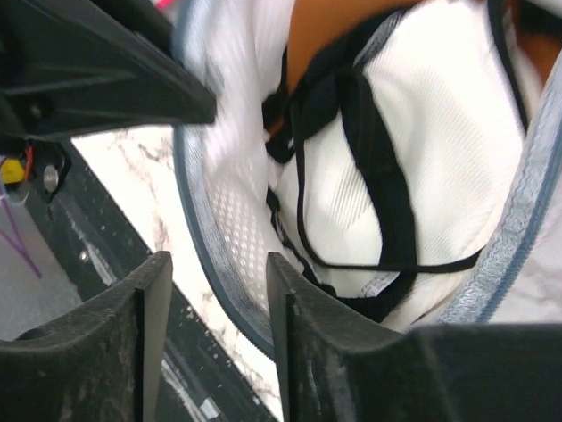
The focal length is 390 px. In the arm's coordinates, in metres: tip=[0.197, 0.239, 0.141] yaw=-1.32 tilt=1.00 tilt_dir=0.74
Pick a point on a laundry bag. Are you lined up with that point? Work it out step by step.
Laundry bag: at (398, 159)
Spot straight below the gripper: (225, 256)
Gap right in the picture ≈ 0.050 m
Gap up in the picture ≈ 0.040 m
Picture right, in the arm's axes = (cos(yaw), sin(yaw)) = (cos(-1.32), sin(-1.32)) = (0.248, -0.969)
Picture up, in the arm's axes = (-sin(yaw), cos(yaw)) = (0.969, 0.248)
Move = gap right × picture right + gap up × picture up = 0.050 × (0.248, -0.969) + 0.040 × (0.969, 0.248) = (0.051, -0.039) m
Target = tip + move = (0.197, 0.239) + (0.051, -0.039) = (0.248, 0.200) m
Length of the move = √(0.051² + (-0.039)²) = 0.064 m
Lined up (within 0.02 m)? 0.064 ≥ 0.02, so no
